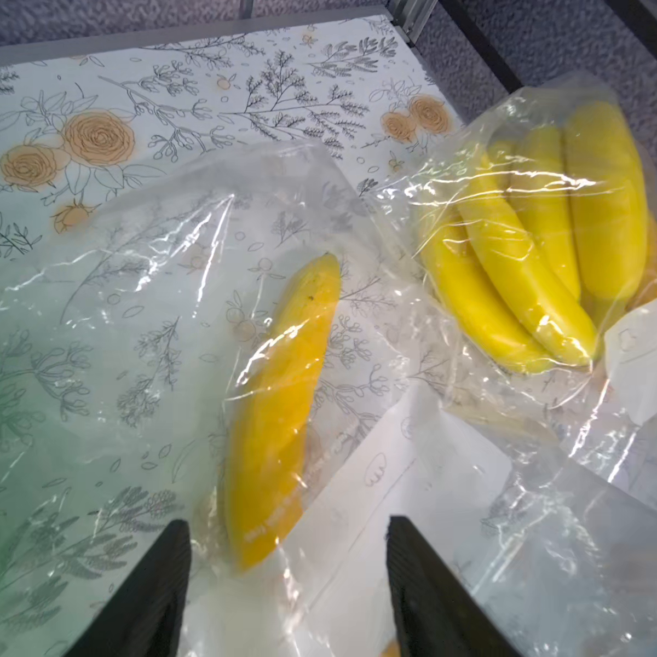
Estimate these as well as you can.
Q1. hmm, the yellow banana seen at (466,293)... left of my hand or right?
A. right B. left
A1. A.

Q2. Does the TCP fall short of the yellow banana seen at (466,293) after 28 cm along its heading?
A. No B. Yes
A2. A.

